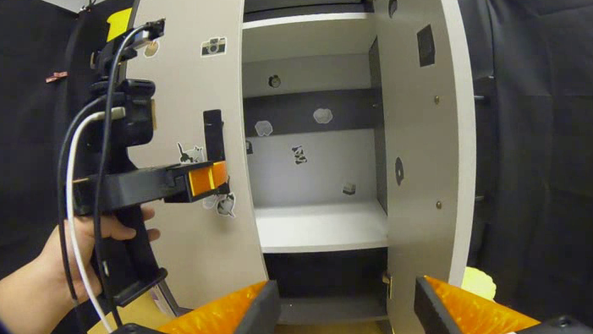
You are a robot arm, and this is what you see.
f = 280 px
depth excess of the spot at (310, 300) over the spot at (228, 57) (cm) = 16.7
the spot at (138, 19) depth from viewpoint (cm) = 41.6
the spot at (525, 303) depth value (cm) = 68.6
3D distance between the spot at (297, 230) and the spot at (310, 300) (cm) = 21.1
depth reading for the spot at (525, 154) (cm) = 73.5
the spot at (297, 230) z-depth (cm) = 56.6
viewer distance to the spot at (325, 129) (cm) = 71.4
